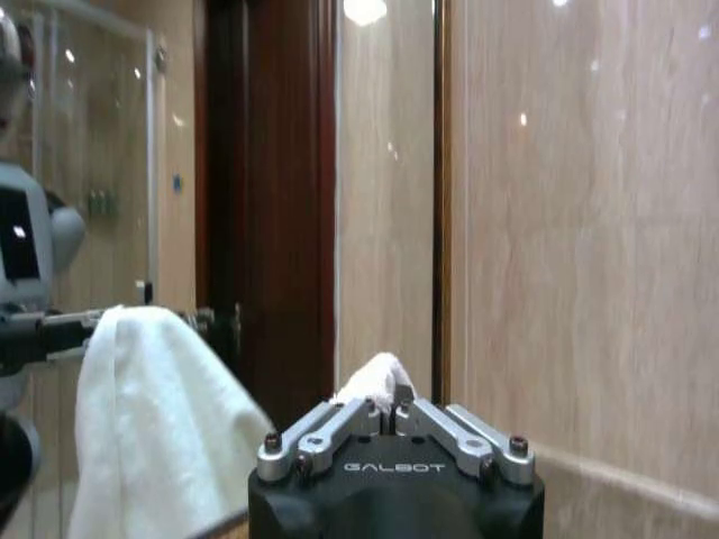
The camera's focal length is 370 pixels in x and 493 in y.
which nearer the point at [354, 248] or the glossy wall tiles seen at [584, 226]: the glossy wall tiles seen at [584, 226]
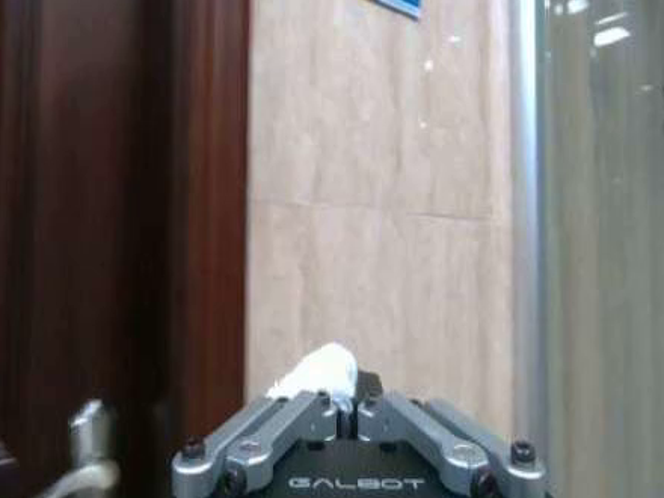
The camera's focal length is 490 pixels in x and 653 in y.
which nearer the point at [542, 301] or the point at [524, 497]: the point at [524, 497]
